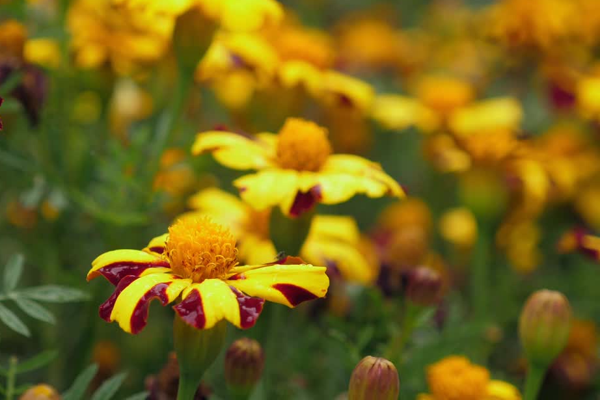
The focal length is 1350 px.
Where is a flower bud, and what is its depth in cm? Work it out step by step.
Pixel: (544, 326)
Opposite edges: (538, 365), (550, 291)
Size in the image = sqrt((550 - 538)**2 + (365 - 291)**2) = 75 px
Actual size ~ 1.6 cm
Distance from the camera = focal length * actual size / size in the image = 1350 * 1.6 / 75 = 28.8 cm
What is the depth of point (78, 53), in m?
0.383
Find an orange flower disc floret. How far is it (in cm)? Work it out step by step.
Pixel: (200, 249)
Opposite edges: (167, 239), (237, 261)
Size in the image = sqrt((237 - 167)**2 + (261 - 239)**2) = 73 px
Actual size ~ 1.3 cm
Distance from the camera = focal length * actual size / size in the image = 1350 * 1.3 / 73 = 24.0 cm
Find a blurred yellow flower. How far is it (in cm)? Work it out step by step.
Pixel: (295, 168)
Opposite edges: (192, 147), (402, 189)
Size in the image = sqrt((402 - 192)**2 + (189 - 147)**2) = 214 px
Actual size ~ 4.7 cm
Distance from the camera = focal length * actual size / size in the image = 1350 * 4.7 / 214 = 29.6 cm
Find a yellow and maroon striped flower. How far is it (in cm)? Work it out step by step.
Pixel: (199, 279)
Opposite edges: (88, 278), (328, 281)
Size in the image = sqrt((328 - 88)**2 + (281 - 278)**2) = 240 px
Actual size ~ 4.2 cm
Distance from the camera = focal length * actual size / size in the image = 1350 * 4.2 / 240 = 23.6 cm
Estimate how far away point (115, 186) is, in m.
0.339
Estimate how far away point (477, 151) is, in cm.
35.4
